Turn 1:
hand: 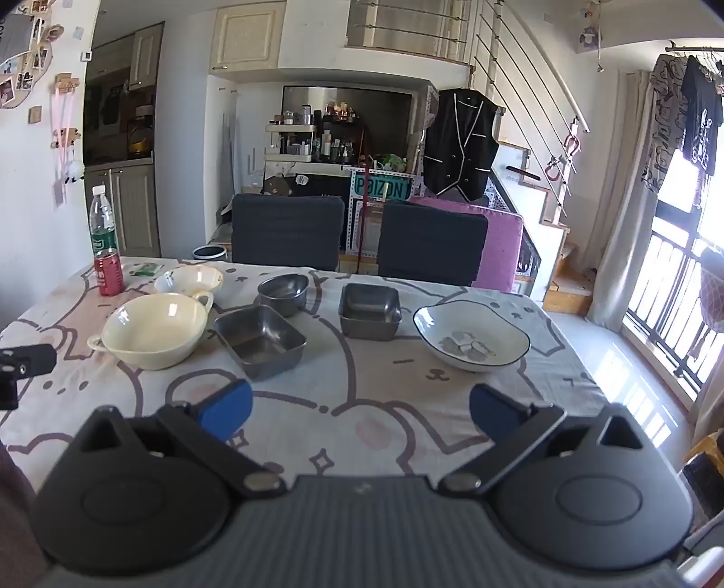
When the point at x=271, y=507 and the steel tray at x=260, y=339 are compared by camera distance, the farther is the steel tray at x=260, y=339.
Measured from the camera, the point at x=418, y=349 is 56.2 cm away.
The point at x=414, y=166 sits 201.9 cm from the camera.
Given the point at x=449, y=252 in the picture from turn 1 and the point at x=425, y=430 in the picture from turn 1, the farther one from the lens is the point at x=449, y=252 in the picture from turn 1.
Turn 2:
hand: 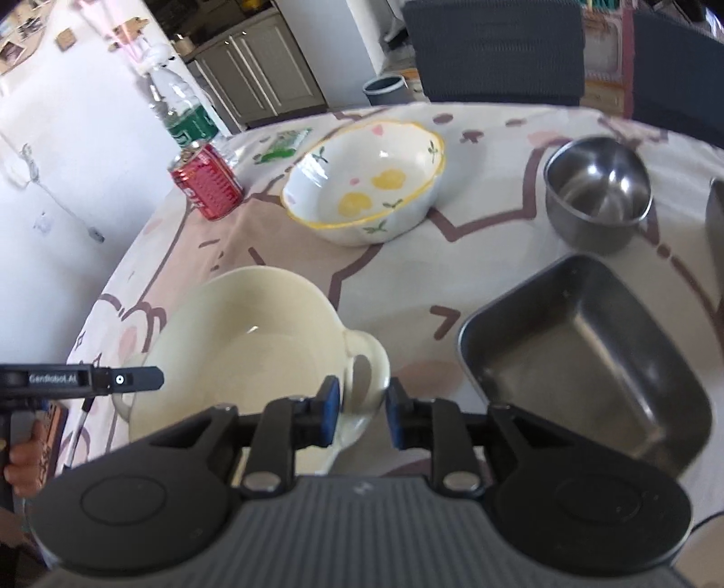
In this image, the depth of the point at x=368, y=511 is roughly 5.0 cm.
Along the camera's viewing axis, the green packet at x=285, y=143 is 43.3 cm out.
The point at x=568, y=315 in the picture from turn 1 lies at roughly 245.3 cm from the camera.
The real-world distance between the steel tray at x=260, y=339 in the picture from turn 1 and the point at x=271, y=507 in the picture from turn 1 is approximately 51.5 cm.
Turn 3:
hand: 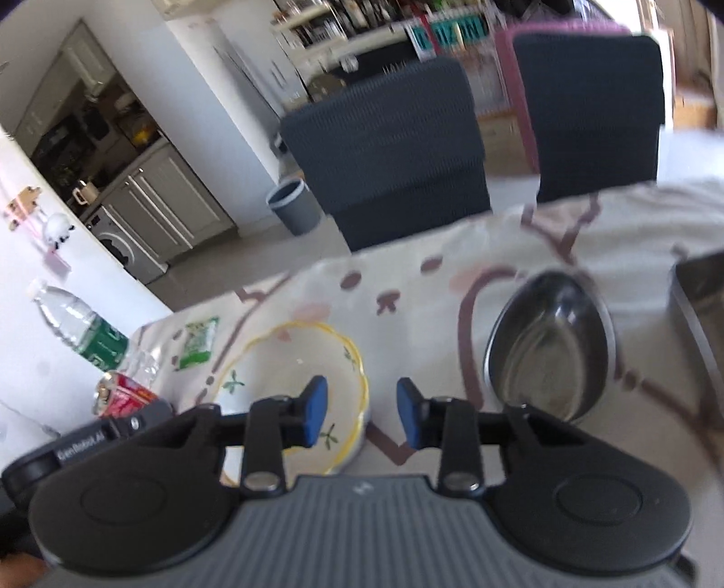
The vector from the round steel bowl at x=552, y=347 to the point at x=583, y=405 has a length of 5.9 cm.
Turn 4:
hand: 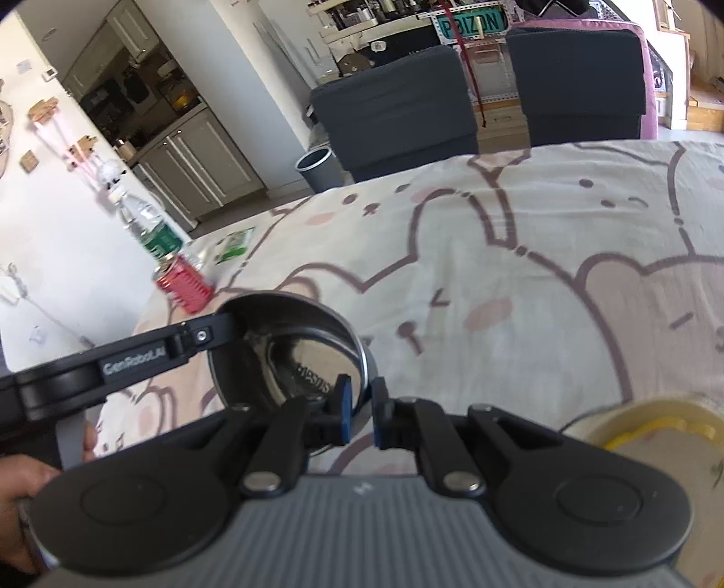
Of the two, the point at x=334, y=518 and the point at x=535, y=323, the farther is the point at x=535, y=323.
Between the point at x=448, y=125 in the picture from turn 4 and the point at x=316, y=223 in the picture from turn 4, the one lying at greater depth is the point at x=448, y=125 in the picture from turn 4.
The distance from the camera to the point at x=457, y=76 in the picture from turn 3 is 51.2 cm.
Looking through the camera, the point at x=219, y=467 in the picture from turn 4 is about 6.0 cm away.
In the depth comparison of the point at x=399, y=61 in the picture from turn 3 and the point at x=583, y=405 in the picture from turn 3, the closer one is the point at x=583, y=405 in the picture from turn 3.
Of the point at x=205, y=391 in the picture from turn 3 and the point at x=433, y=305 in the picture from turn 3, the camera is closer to the point at x=433, y=305 in the picture from turn 3.
